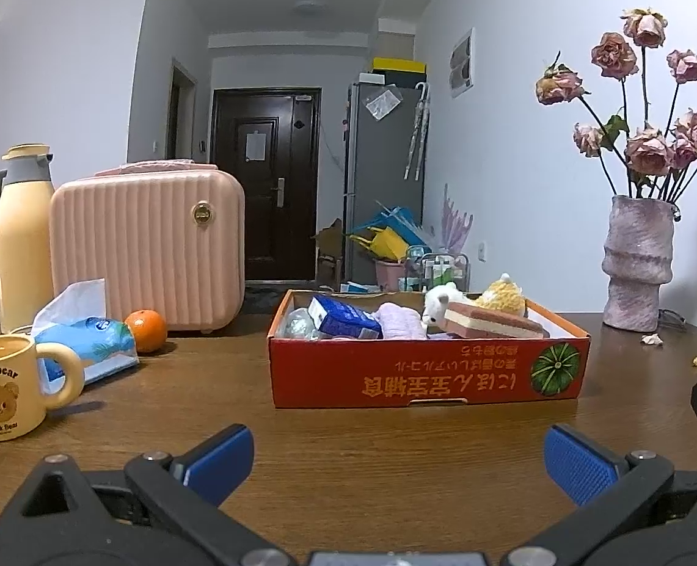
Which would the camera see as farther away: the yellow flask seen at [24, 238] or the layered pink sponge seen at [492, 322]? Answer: yellow flask
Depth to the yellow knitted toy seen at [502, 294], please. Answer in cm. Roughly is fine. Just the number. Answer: 58
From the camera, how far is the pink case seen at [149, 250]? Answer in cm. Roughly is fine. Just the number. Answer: 61
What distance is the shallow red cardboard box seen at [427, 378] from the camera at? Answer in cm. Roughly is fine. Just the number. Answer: 43
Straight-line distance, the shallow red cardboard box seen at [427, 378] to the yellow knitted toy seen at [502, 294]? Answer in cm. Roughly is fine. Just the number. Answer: 21
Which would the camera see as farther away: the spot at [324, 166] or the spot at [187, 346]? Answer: spot at [324, 166]
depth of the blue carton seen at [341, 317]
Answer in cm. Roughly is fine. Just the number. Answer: 49
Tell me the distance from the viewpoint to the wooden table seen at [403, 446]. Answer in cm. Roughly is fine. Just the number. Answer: 36
